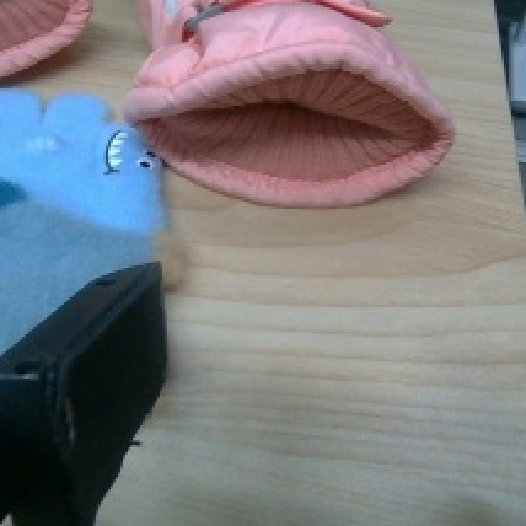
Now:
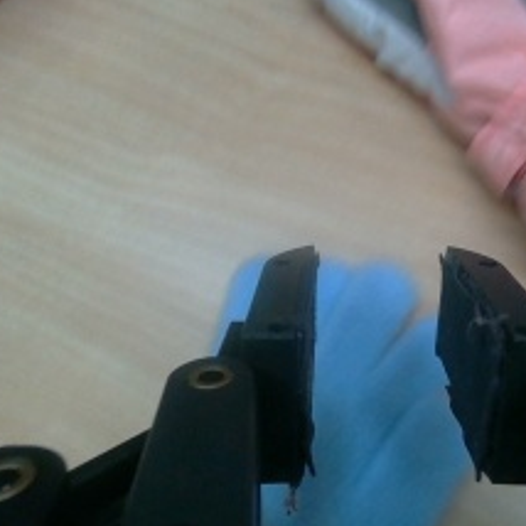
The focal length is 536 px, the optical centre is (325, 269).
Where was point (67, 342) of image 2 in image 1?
out of view
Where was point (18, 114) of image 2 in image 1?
out of view
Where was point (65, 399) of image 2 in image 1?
out of view
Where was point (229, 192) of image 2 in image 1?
out of view
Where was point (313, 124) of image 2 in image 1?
out of view
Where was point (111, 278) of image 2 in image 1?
out of view
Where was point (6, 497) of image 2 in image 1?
on the gripper
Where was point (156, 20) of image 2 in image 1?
out of view
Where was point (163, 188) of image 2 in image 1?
out of view
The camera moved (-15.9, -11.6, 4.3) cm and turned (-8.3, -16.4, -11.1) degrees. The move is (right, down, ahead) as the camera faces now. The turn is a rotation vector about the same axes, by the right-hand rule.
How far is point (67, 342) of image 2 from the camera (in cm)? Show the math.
In image 1: out of view, so can't triangulate
Depth by eye ≈ 16.4 cm
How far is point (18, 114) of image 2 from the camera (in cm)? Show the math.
In image 1: out of view, so can't triangulate
Depth by eye ≈ 22.1 cm
